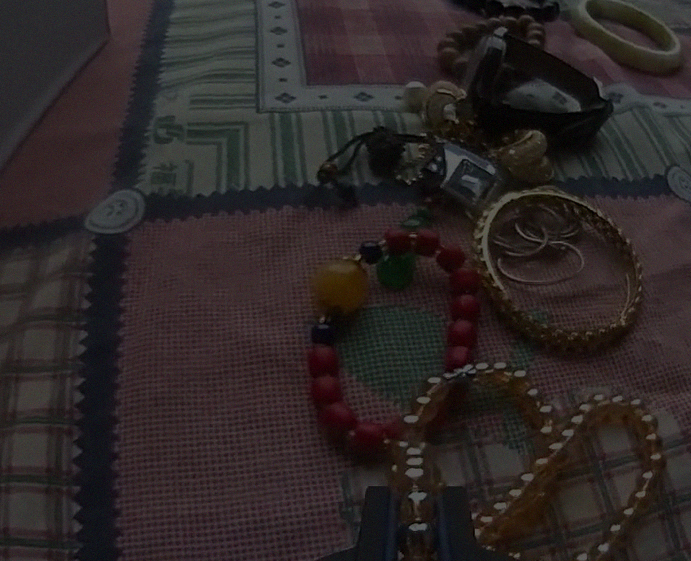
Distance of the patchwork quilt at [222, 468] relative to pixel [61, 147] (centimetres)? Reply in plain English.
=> The Euclidean distance from pixel [61, 147] to the patchwork quilt at [222, 468] measures 16.2 cm.
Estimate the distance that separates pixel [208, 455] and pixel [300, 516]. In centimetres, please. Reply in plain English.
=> The actual distance between pixel [208, 455] and pixel [300, 516] is close to 3.1 cm.
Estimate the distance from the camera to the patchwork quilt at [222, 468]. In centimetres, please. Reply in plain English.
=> Measured from the camera, the patchwork quilt at [222, 468] is 15.9 cm away.
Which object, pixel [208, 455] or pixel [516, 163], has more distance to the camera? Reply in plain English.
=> When pixel [208, 455] and pixel [516, 163] are compared by camera distance, the farther is pixel [516, 163].
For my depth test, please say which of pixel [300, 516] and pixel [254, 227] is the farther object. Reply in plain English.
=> Seen from the camera, of pixel [300, 516] and pixel [254, 227] the further one is pixel [254, 227].
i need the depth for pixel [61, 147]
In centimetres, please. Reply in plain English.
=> The image puts pixel [61, 147] at a depth of 23.7 cm.
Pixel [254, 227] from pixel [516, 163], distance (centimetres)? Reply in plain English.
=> The segment joining pixel [254, 227] and pixel [516, 163] has a length of 10.6 cm.
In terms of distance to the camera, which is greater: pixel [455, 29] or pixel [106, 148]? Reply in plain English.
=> Between pixel [455, 29] and pixel [106, 148], the greater distance from the camera belongs to pixel [455, 29].
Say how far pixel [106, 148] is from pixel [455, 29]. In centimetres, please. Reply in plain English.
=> Pixel [106, 148] and pixel [455, 29] are 19.9 cm apart.
